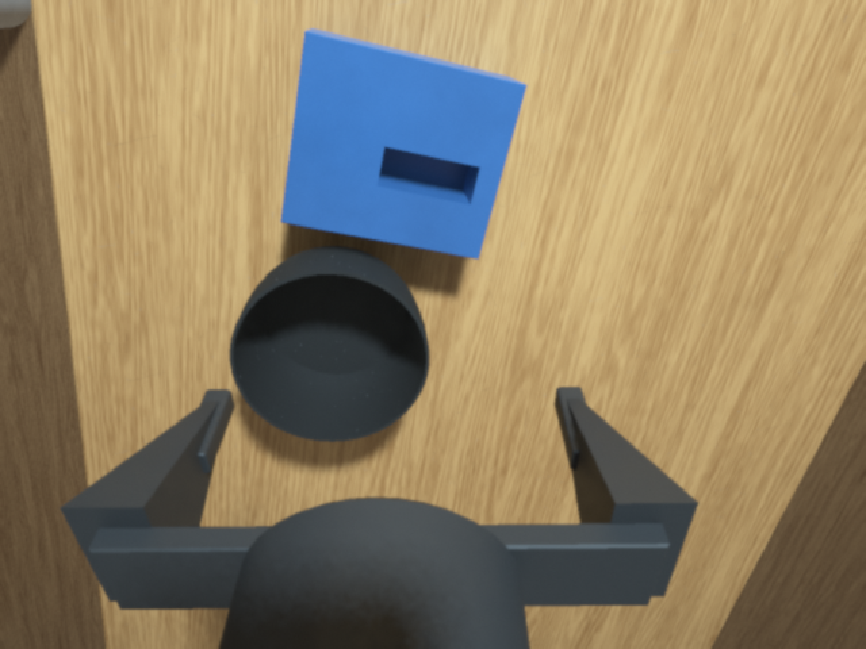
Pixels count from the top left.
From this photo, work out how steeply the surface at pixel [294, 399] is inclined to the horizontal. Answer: 84 degrees
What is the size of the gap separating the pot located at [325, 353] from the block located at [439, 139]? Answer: 12 mm
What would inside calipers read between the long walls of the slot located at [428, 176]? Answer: 20 mm
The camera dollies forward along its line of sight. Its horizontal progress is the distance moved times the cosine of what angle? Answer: 62 degrees
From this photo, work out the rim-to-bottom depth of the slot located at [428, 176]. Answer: 28 mm
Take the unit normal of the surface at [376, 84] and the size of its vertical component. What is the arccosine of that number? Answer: 0 degrees
